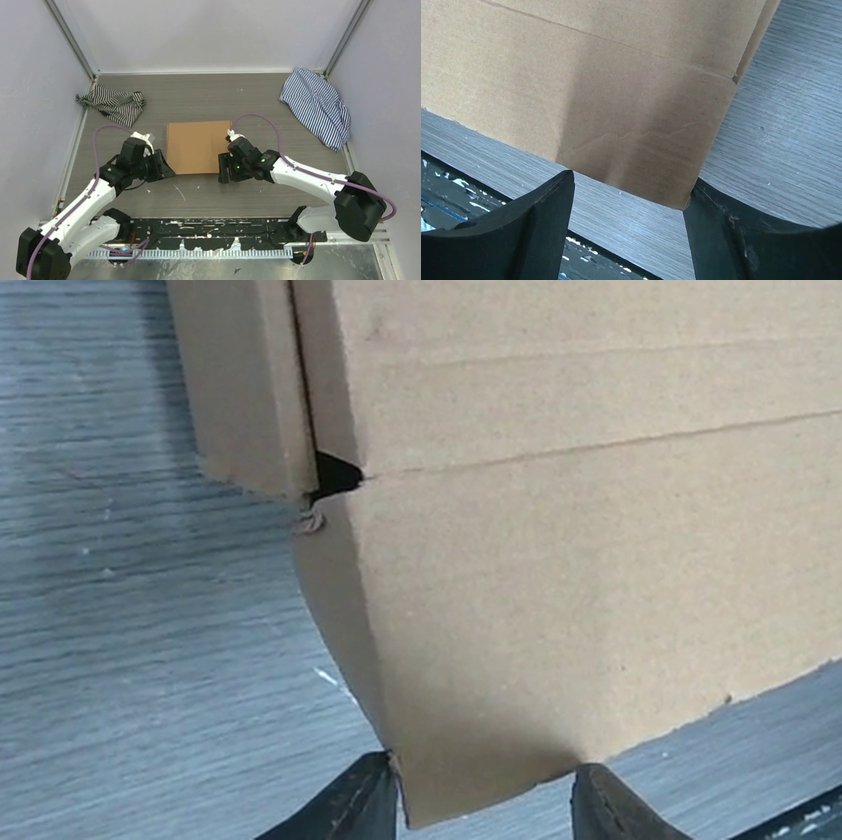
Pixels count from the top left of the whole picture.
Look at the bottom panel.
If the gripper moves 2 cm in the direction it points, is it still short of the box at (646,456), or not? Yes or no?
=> Yes
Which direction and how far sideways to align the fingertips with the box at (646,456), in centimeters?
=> 3.2 cm right
